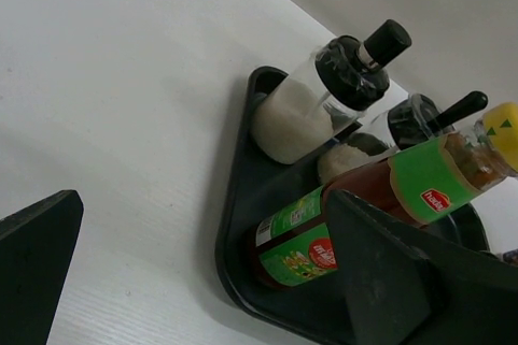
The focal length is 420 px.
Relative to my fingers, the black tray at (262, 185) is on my right.
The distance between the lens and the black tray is 35.2 centimetres.
